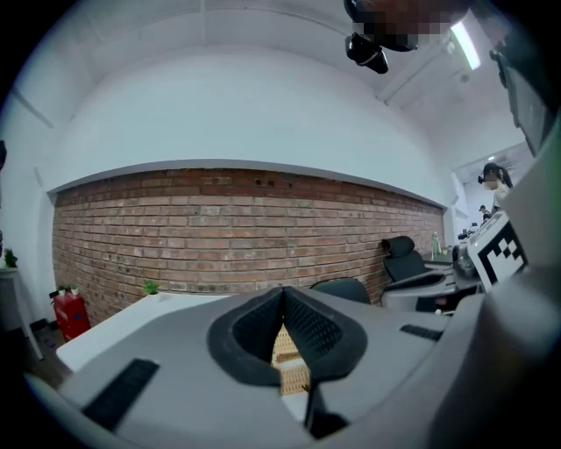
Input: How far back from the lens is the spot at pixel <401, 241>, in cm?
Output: Roughly 79.8 cm
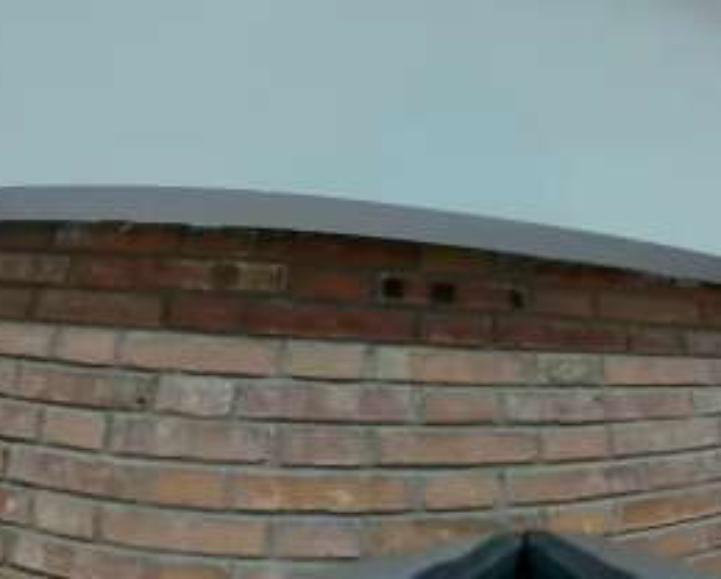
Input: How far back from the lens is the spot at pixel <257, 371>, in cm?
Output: Roughly 57.9 cm
